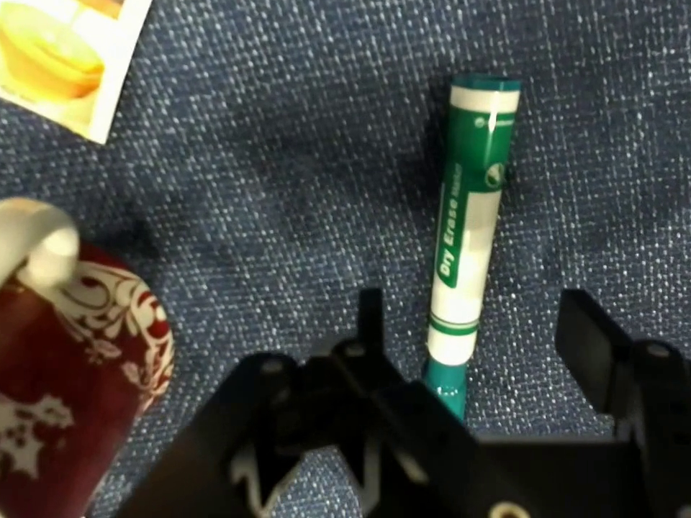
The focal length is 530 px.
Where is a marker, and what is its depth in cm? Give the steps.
Location: (473, 230)
Edge pixels: (436, 241), (491, 250)
Size in pixels = √((491 − 436)² + (250 − 241)²) = 56 px
Real size ≈ 1.8 cm
Depth = focal length × real size ÷ size in pixels = 530 × 1.8 ÷ 56 = 17.0 cm
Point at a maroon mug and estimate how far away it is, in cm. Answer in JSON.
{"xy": [17, 382], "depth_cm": 12.2}
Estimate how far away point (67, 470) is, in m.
0.124
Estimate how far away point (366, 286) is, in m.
0.187
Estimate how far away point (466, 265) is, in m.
0.170
